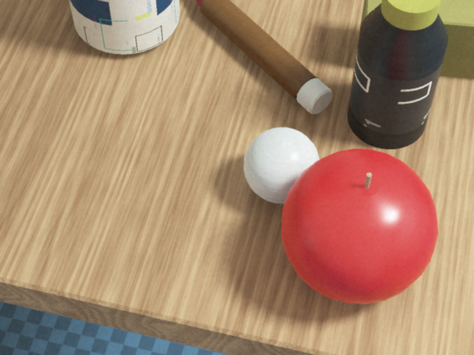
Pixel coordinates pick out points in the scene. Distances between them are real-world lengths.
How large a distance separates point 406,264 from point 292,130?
108 mm

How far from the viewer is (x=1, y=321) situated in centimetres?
134.2

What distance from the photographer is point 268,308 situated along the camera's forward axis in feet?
1.716

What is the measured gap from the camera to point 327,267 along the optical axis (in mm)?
478

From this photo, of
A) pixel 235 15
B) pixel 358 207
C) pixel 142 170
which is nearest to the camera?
pixel 358 207

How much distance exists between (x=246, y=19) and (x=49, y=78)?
129 millimetres

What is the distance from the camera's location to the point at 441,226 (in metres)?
0.552

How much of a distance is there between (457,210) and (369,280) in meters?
0.106

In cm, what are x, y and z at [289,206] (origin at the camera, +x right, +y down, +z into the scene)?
(2.7, 1.5, 49.6)

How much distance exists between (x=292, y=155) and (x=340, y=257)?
0.078 m

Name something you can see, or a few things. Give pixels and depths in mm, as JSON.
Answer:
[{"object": "bottle", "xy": [396, 72], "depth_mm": 524}]

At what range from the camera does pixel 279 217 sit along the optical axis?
555mm

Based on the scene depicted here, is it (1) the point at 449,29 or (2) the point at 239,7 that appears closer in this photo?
(1) the point at 449,29

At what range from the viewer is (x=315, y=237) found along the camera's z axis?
477 millimetres

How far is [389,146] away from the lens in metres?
0.579

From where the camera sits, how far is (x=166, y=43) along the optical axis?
0.629 m

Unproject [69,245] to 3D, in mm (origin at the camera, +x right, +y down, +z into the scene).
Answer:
(-93, 38, 544)
